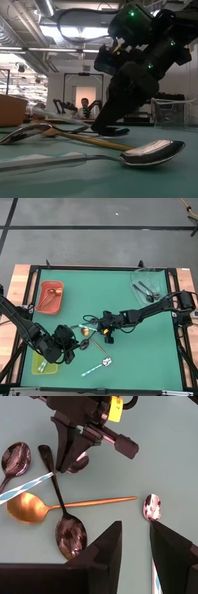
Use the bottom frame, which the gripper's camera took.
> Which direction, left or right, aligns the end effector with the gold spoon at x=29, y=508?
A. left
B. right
A.
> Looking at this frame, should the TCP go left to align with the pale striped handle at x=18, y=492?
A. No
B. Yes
B.
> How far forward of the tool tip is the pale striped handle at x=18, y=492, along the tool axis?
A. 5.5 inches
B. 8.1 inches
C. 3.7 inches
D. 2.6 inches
A.
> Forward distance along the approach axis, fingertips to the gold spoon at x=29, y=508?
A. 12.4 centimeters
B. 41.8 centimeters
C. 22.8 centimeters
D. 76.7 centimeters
A.
